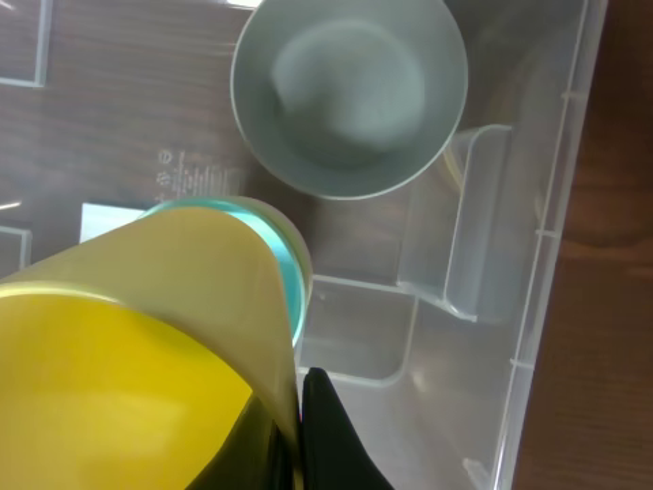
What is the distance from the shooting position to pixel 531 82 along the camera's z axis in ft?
0.971

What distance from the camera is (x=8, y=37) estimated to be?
0.950 ft

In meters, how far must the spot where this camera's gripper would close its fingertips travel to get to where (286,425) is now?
0.025

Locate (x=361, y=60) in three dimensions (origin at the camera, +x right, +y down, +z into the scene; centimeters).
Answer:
(2.1, -11.2, 26.9)

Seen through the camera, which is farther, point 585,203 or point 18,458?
point 585,203

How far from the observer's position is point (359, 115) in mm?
274

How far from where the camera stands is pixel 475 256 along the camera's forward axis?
0.205 meters

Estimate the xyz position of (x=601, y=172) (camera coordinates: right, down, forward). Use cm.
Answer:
(17.9, -4.8, 30.1)

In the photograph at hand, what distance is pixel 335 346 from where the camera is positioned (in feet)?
1.021

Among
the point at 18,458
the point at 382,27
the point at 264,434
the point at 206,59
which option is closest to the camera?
the point at 264,434

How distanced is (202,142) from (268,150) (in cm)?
7.7

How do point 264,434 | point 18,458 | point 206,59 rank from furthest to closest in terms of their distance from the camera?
point 206,59
point 18,458
point 264,434

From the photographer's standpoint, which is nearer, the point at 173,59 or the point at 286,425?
the point at 286,425

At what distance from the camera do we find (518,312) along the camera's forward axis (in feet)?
0.579

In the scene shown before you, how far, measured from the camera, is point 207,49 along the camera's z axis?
29.0 cm

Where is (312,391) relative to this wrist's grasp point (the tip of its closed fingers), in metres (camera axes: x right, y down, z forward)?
(0.006, -0.008, -0.015)

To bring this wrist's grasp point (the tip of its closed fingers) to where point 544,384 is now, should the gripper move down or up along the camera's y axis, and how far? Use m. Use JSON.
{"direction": "down", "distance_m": 0.061}

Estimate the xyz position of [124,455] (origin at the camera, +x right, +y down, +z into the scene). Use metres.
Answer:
(-0.057, 0.059, 0.119)

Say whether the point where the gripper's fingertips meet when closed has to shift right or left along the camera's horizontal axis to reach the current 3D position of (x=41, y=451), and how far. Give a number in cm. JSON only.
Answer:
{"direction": "left", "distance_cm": 6.3}

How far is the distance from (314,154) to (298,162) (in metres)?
0.017

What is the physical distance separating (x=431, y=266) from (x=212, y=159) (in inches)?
6.54

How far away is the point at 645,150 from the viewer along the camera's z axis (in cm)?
30.0

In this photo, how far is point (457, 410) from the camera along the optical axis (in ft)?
1.036

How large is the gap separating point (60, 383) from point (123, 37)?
26.0cm

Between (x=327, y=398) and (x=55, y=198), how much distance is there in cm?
30.3

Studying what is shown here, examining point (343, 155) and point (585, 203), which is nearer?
point (343, 155)

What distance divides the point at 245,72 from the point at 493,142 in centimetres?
13.0
